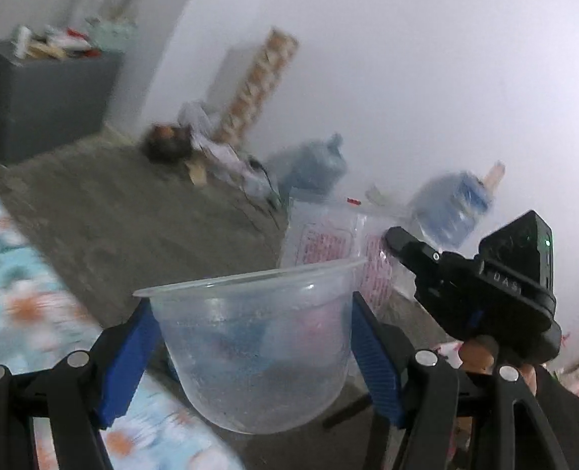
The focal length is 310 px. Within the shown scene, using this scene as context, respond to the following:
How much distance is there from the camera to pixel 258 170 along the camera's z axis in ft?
5.216

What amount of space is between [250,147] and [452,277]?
172.0 centimetres

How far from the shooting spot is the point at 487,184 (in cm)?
142.6

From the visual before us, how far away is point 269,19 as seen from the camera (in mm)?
1445

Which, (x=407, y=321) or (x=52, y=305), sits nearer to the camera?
(x=52, y=305)

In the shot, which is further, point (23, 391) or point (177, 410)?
point (177, 410)

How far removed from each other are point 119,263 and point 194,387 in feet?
2.867

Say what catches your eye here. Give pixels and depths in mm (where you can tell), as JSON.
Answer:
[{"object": "clear plastic cup", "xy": [251, 343]}, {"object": "grey cabinet", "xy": [45, 101], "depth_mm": 781}]

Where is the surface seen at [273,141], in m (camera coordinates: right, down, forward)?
(-0.089, -0.543, 1.744)

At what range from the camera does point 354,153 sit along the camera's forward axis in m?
1.675

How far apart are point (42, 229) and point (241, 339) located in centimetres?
96.9

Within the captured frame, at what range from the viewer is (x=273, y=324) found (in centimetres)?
9.7

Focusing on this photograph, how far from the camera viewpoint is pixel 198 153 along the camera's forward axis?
1.434 m

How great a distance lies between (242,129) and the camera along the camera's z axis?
162.3 centimetres

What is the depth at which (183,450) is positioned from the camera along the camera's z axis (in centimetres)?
18.3

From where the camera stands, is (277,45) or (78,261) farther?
(277,45)

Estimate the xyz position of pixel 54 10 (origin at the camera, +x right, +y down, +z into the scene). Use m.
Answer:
(-0.960, -0.953, 0.755)

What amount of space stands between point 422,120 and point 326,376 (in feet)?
5.600
